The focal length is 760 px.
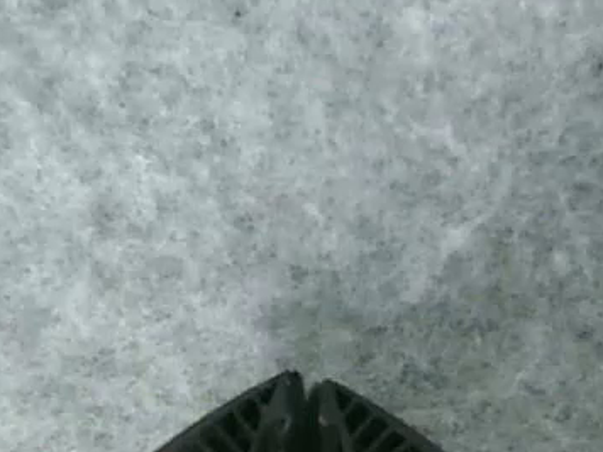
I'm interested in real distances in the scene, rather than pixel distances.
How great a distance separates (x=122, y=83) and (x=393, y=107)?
4.8 centimetres

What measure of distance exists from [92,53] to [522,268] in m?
0.086

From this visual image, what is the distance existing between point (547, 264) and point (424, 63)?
42 mm

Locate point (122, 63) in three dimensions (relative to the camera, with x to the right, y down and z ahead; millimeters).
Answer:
(-32, -29, 142)

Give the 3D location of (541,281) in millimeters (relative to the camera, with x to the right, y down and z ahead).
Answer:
(43, 10, 133)

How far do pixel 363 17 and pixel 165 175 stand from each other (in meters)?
0.045

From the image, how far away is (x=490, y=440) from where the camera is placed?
0.434 feet

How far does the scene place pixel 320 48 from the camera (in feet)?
0.455

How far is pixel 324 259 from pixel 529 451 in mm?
50

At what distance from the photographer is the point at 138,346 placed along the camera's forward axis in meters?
0.139

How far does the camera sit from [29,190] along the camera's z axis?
0.467 feet

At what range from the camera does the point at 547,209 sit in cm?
13.3

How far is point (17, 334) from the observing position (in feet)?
0.464

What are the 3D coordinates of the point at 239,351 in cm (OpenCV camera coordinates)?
(-1.1, 2.3, 13.7)

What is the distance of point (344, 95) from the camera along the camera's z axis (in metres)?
0.138

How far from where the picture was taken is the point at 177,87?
0.462ft

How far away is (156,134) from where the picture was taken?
0.141 meters
